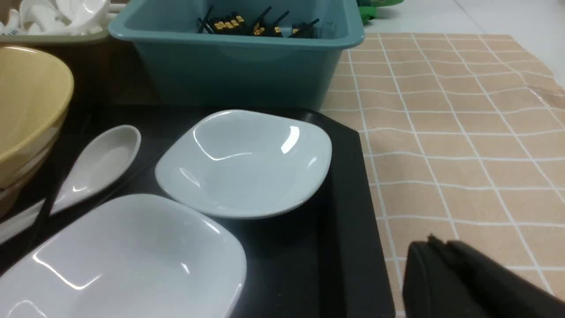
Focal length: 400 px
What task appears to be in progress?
Possibly sorting or picking up tableware.
Relative to the camera, is the white spoon at (99,160) nearer than point (414,135)?
yes
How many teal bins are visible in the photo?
There is one teal bin visible.
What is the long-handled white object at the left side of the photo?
A white spoon.
What depth does the camera see point (450,153) at?
38.0cm
Estimate the distance from the camera to point (395,159).
37.1cm
